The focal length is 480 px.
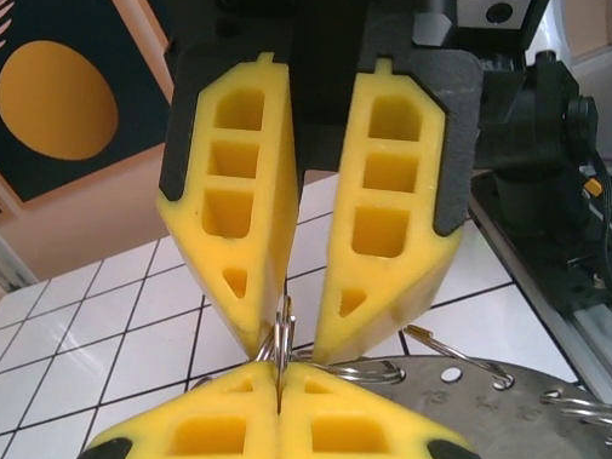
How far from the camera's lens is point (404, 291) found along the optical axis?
0.313ft

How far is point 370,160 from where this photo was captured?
4.04 inches

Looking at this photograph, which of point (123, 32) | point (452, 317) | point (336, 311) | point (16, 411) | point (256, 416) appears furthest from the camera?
point (123, 32)

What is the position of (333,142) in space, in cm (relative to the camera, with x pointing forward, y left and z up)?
(15.3, -0.9, 2.8)

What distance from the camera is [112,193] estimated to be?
2.464ft

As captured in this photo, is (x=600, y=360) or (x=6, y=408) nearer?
(x=600, y=360)

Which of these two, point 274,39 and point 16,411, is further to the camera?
point 16,411

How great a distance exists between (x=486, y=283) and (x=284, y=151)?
340 mm

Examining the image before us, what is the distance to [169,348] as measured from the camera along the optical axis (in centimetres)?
49.3

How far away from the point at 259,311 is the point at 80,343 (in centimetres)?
54.6

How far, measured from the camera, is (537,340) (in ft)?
1.151

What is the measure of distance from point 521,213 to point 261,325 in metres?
0.360

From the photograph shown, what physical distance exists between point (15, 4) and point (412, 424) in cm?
74.0

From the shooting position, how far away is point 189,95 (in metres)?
0.107

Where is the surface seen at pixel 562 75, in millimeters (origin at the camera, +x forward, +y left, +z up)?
(340, -178, 107)

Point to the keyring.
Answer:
[587, 407]

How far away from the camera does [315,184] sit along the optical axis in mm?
660

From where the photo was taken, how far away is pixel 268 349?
99 mm
